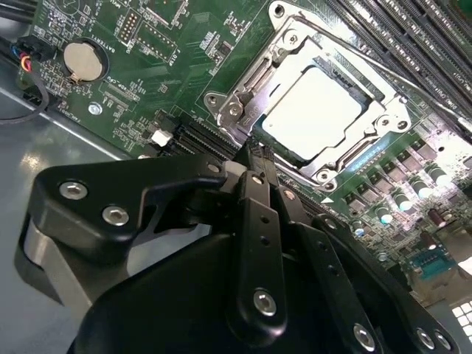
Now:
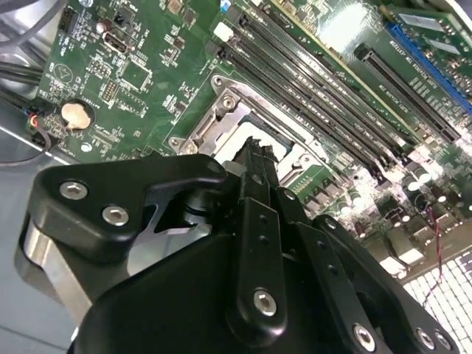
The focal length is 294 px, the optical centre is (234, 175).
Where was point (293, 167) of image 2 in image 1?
[365, 134]
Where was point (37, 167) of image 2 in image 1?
[31, 132]
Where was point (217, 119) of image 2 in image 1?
[274, 65]
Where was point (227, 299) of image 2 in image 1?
on the gripper
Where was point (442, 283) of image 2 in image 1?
out of view
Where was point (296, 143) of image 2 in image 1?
[374, 100]
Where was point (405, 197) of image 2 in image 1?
out of view
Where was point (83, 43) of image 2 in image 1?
out of view
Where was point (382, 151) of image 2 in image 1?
out of view
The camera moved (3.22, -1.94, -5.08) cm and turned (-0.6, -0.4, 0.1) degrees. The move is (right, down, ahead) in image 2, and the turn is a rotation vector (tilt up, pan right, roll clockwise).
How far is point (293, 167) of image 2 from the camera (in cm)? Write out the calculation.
Match in image 1: (365, 134)
Lens distortion: small
With the camera's turn undone = (365, 134) rotated by (0.6, 0.4, -0.1) degrees = (368, 130)
Parallax in x = 368 - 293 = 75 px
Pixels from centre = 368 - 234 = 134 px
Depth = (focal length * move right - pixels from centre * move ahead) / parallax = (294 * 3.22 - 134 * (-5.08)) / 75 = (946.68 - (-680.72)) / 75 = 1627.4 / 75 = 21.7 cm
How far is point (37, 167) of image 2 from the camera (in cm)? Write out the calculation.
Match in image 1: (31, 132)
Lens distortion: small
With the camera's turn undone = (31, 132) rotated by (0.6, 0.4, -0.1) degrees = (34, 129)
Parallax in y = 129 - 167 = -38 px
Pixels from centre = 129 - 175 = -46 px
Depth = (focal length * move down - pixels from centre * move ahead) / parallax = (294 * (-1.94) - (-46) * (-5.08)) / (-38) = (-570.36 - 233.68) / (-38) = -804.04 / (-38) = 21.2 cm
